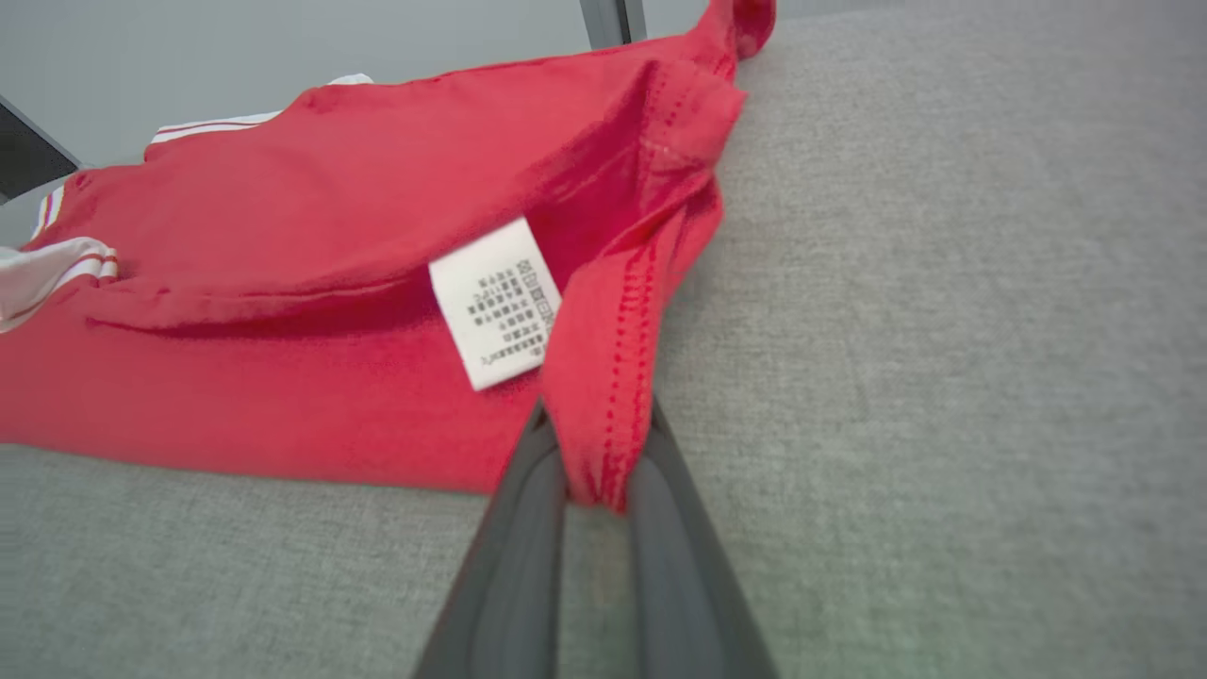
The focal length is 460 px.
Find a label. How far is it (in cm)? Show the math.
Location: (492, 279)
Edge pixels: (473, 241), (528, 370)
Apparent span = √((528 − 473)² + (370 − 241)²) = 140 px
Actual span ≈ 3.1 cm
Depth = focal length × actual span ÷ apparent span = 460 × 3.1 ÷ 140 = 10.2 cm
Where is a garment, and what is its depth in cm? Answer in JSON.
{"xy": [253, 359], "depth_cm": 13.6}
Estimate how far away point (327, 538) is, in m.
0.105
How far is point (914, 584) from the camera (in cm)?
7.7
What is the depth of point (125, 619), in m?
0.105
